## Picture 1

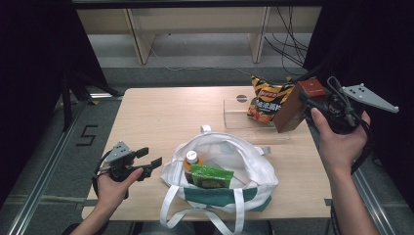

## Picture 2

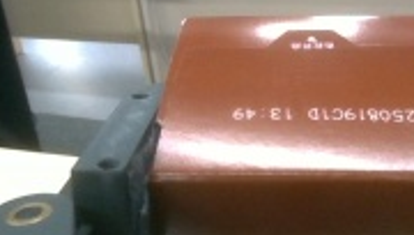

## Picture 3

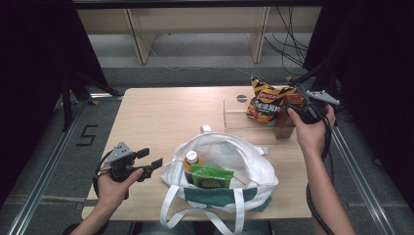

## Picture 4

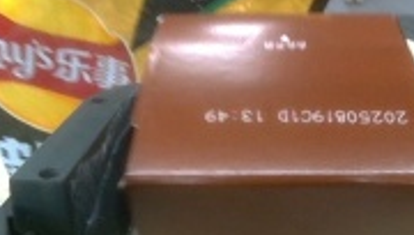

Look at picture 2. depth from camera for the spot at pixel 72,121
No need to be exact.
7ft.
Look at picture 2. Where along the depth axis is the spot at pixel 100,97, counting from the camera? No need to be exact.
The spot at pixel 100,97 sits about 8ft away.
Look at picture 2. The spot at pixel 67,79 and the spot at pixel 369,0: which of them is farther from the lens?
I'd go with the spot at pixel 67,79.
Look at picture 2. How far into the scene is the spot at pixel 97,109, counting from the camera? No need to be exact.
Depth: 7ft.
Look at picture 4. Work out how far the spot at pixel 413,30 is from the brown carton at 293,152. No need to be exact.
Around 5ft.
